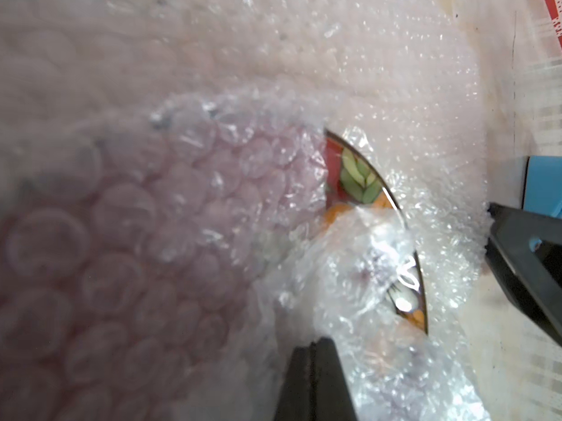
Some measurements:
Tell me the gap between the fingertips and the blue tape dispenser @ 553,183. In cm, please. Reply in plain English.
Looks like 33.6 cm.
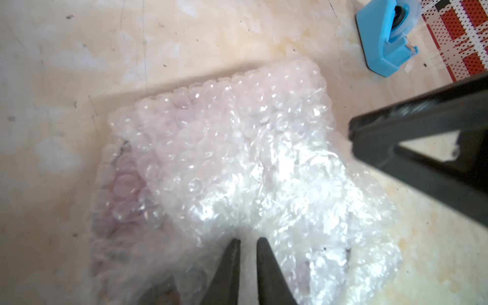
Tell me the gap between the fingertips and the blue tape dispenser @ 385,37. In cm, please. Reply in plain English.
Looks like 30.1 cm.
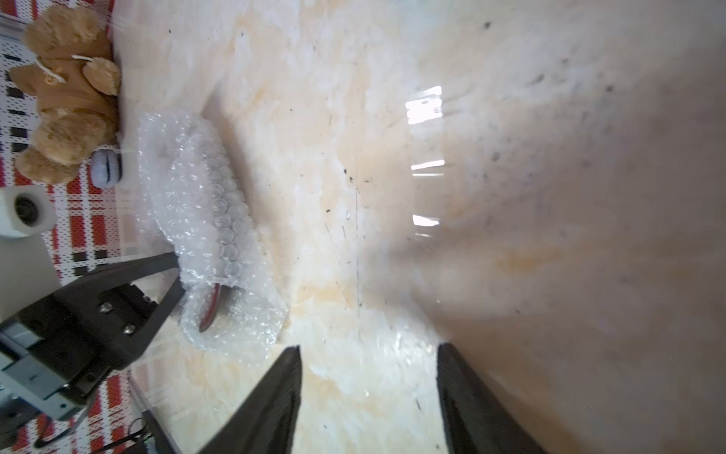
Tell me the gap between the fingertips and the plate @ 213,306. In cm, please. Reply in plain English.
Looks like 13.9 cm.
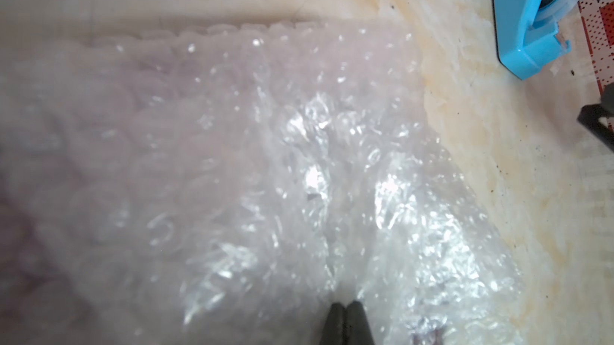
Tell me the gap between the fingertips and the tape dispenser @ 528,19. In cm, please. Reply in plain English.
Looks like 27.5 cm.
